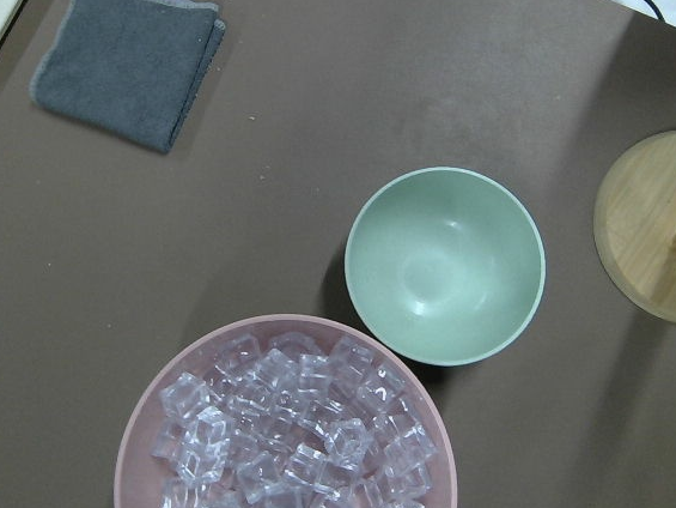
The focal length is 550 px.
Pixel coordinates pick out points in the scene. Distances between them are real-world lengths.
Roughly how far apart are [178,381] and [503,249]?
24.1 centimetres

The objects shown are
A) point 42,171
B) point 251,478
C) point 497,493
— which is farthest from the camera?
point 42,171

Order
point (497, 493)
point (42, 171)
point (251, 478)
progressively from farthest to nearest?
point (42, 171)
point (497, 493)
point (251, 478)

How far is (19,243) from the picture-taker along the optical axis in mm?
438

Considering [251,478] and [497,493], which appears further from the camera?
[497,493]

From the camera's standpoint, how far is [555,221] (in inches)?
17.12

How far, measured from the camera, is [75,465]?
1.371ft

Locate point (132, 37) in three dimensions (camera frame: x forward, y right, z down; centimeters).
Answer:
(44.5, -16.8, -17.6)

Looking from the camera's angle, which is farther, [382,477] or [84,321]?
[84,321]

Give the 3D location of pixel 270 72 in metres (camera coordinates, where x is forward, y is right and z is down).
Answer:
(0.451, -0.055, -0.149)

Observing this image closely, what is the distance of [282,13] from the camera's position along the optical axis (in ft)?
1.496

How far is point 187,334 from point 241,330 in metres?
0.109

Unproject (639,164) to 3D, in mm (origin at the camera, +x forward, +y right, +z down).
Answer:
(427, 232, -69)

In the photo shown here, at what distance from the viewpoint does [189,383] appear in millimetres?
351

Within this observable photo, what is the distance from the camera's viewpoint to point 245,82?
45.0 centimetres

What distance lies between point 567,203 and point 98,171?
1.229ft

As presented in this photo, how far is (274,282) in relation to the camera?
432 millimetres

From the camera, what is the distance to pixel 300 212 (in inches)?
17.22

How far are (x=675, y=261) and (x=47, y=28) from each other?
0.537 m

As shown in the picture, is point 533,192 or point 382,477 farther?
point 533,192

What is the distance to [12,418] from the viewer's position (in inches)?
16.63

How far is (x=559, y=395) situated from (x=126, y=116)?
39.8cm

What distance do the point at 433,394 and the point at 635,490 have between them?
0.161 m
